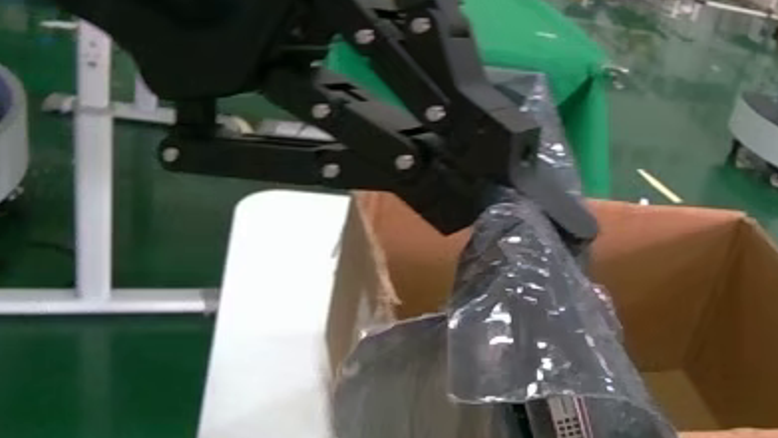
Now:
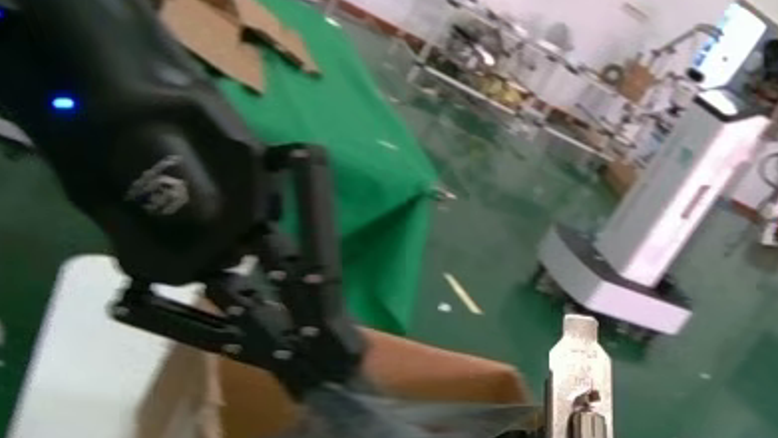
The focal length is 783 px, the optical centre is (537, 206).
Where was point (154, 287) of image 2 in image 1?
[217, 110]
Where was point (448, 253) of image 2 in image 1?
[636, 153]
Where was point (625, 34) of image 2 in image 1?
out of view
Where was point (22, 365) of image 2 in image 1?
hidden
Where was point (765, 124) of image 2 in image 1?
out of view
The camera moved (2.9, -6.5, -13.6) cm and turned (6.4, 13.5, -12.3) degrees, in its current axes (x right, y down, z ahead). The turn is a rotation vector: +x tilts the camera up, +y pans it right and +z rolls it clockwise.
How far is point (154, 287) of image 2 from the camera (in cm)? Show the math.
Same point in image 1: (217, 110)
Lens distortion: small
Without the rotation = (217, 110) rotated by (-6.4, -13.5, 12.3) degrees = (5, 96)
Disparity in y = 96 − 287 = -191 px
Pixels from centre = 96 − 206 = -110 px
Depth = (focal length × move down − pixels from centre × move ahead) ÷ disparity = (783 × (-6.5) − (-110) × (-13.6)) ÷ (-191) = (-5089.5 − 1496) ÷ (-191) = -6585.5 ÷ (-191) = 34.5 cm
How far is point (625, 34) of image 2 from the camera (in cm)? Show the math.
Same point in image 1: out of view, so can't triangulate
Depth by eye ≈ 677.2 cm
